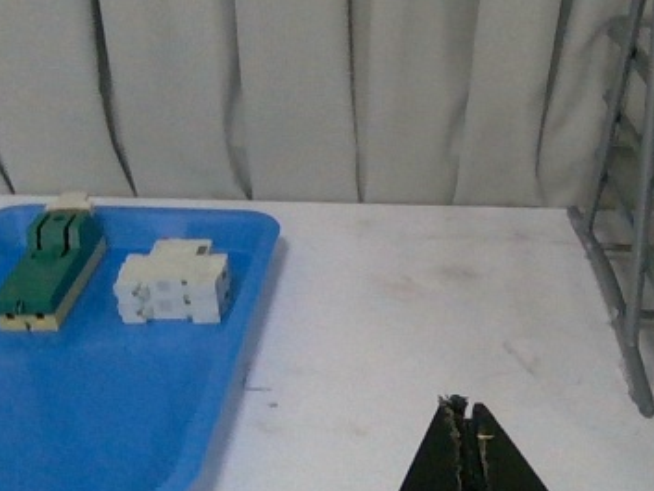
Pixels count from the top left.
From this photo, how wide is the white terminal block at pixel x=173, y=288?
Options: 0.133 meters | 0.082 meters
0.082 meters
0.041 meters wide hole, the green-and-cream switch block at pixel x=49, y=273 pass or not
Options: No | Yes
No
